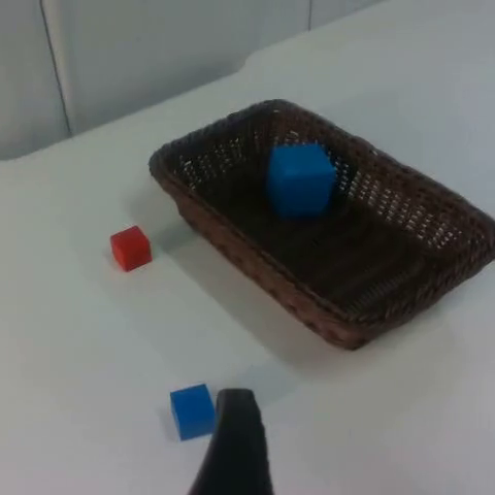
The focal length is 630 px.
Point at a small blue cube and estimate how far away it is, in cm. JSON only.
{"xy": [301, 170], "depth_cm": 59.4}
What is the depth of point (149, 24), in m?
0.784
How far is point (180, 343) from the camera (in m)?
0.543
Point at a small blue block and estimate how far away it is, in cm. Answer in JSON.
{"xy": [193, 409], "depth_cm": 46.3}
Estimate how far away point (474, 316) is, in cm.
54.3
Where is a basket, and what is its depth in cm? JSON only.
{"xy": [397, 239], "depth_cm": 59.9}
